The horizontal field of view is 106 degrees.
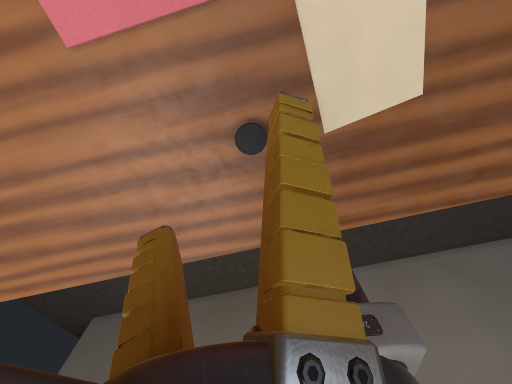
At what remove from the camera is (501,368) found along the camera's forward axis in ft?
3.278

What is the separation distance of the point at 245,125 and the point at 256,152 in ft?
0.129

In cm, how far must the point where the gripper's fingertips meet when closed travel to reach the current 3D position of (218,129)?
16.8

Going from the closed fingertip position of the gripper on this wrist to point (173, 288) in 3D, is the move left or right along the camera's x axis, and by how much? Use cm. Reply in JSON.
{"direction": "left", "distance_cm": 3.6}

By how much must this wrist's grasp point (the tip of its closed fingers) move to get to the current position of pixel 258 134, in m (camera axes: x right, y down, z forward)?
(0.007, -0.091, 0.120)

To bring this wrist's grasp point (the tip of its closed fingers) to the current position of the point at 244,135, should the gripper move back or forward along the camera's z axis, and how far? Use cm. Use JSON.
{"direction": "forward", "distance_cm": 12.0}

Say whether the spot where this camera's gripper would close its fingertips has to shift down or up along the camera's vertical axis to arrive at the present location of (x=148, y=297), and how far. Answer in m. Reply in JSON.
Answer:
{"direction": "down", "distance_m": 0.034}

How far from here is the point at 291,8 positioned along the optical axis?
0.677 feet

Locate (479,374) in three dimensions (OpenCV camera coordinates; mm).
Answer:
(1145, 935, 1001)

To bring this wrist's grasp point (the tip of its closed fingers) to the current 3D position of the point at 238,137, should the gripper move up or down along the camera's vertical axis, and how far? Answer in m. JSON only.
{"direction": "up", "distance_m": 0.087}

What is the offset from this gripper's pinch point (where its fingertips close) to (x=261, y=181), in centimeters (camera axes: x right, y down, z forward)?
(1.2, -3.1, 17.1)

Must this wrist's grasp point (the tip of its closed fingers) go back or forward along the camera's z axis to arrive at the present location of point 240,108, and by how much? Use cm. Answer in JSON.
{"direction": "forward", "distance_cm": 11.4}

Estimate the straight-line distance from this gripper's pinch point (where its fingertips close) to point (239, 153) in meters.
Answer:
0.163

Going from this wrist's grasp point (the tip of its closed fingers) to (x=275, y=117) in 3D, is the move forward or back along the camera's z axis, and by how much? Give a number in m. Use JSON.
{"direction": "back", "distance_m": 0.056}

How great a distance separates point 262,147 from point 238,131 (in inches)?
1.53

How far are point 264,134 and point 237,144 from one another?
0.127ft

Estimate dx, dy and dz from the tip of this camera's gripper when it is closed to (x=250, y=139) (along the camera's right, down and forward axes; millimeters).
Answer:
(-4, -85, 123)

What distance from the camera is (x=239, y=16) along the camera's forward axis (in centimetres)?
20.8

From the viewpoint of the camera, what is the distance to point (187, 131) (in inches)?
10.52

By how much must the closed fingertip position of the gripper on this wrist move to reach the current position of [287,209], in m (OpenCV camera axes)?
(0.011, -0.010, -0.091)
